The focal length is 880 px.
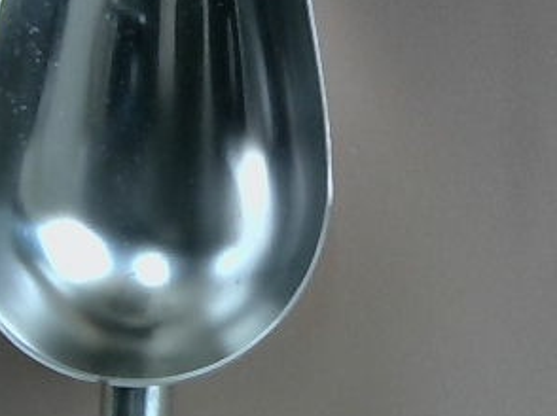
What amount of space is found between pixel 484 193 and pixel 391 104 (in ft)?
0.124

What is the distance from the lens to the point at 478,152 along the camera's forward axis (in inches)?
10.04

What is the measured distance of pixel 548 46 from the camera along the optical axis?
0.248 meters

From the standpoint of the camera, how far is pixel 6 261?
244 mm

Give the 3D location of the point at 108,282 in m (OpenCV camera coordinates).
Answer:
(-0.047, 0.021, 0.246)

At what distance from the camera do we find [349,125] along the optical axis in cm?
25.8

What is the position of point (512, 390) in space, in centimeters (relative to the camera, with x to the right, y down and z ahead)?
(7.0, 5.5, 26.5)

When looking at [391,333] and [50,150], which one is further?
[391,333]

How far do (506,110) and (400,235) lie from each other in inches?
1.89

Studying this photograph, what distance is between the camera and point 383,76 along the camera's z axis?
0.255 m

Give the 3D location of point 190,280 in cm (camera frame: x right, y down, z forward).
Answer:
(-2.4, 2.0, 24.5)

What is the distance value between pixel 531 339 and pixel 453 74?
0.270 feet

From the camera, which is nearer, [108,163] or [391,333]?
[108,163]

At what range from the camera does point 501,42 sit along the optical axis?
249mm

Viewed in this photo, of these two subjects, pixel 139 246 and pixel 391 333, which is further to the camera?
pixel 391 333

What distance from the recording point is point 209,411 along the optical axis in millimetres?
278

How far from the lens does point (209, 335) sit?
0.240 meters

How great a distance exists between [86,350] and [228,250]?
0.153 ft

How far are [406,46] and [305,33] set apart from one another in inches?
1.30

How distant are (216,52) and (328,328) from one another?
0.091 m

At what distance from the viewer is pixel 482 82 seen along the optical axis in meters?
0.252
